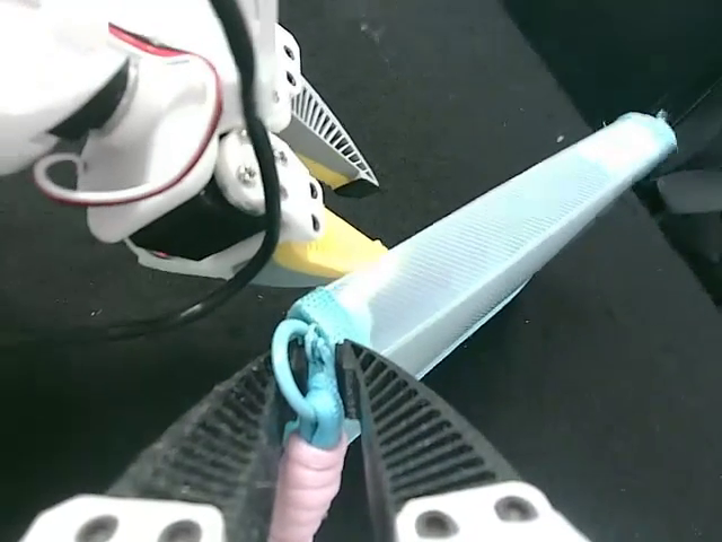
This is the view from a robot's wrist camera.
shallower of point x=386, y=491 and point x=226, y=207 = point x=386, y=491
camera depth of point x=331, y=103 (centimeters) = 32.9
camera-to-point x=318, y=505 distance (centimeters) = 12.5
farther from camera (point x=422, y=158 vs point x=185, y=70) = point x=422, y=158
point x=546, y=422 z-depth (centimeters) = 29.9
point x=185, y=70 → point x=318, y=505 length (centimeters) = 10.6
